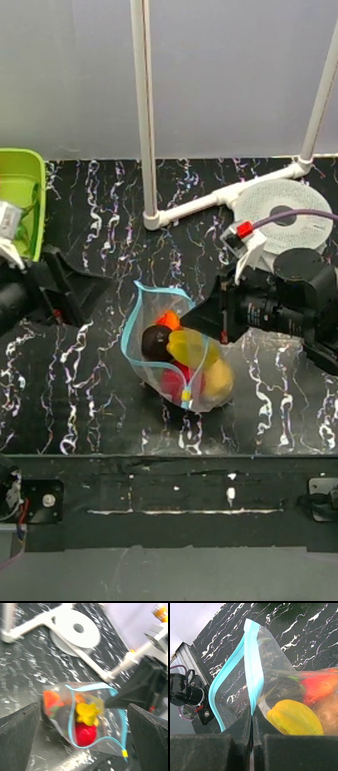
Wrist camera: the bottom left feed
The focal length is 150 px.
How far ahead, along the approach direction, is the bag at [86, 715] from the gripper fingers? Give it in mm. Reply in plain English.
Approx. 114 mm.

